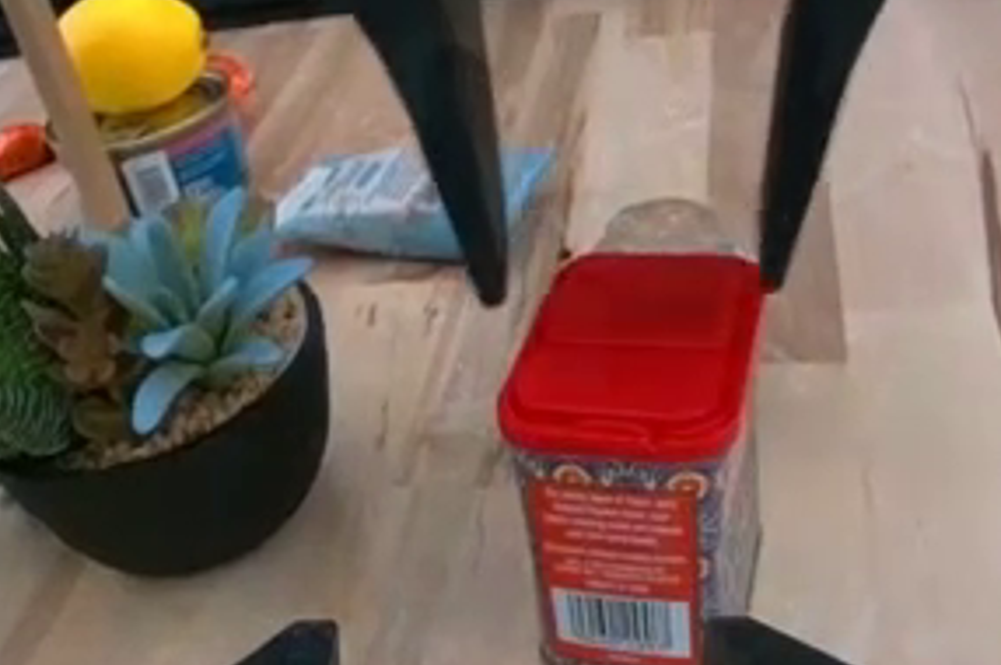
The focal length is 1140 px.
A point further along the ray from the potted succulent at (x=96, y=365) past the red lid lies on which side of the red lid, right or left? -> right
To avoid crossing, the arm entering from the image's left edge should take which object, the potted succulent or the blue packet at (x=362, y=208)? -> the potted succulent
To stack the blue packet at (x=362, y=208) on top of the red lid, which way across the picture must the blue packet at (x=362, y=208) be moved, left or right? -> right
In a camera frame with z pointing forward, is the z-offset from the blue packet at (x=362, y=208) to the red lid negative or positive? -> negative
